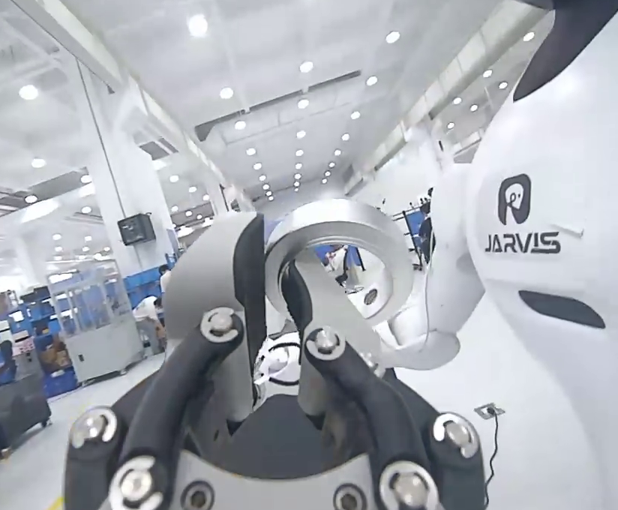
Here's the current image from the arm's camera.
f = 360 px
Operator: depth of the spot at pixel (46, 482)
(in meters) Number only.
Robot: 2.57
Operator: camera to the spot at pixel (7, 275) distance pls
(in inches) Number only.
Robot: 260
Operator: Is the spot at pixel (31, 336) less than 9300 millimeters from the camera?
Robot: Yep.
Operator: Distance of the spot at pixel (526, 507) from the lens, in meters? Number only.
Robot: 1.38
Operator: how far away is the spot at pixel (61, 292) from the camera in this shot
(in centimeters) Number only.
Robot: 569
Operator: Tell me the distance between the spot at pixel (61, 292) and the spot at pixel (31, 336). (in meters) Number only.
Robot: 1.00
